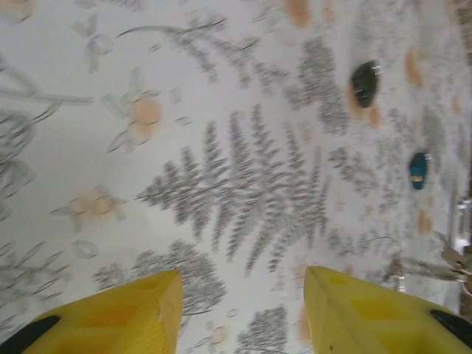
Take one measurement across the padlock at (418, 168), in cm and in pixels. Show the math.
Physical size ≈ 5.0 cm
Endpoints: (415, 188), (421, 151)
Apparent size = √((421 - 415)² + (188 - 151)²) = 37 px
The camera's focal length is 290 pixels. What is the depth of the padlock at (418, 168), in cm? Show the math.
Depth = focal length × physical size / apparent size = 290 × 5.0 / 37 = 39.2 cm
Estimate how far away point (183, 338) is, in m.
0.140
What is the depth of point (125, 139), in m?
0.120
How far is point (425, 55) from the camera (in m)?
0.426
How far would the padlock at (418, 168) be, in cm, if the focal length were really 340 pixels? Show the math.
Depth = focal length × physical size / apparent size = 340 × 5.0 / 37 = 45.9 cm
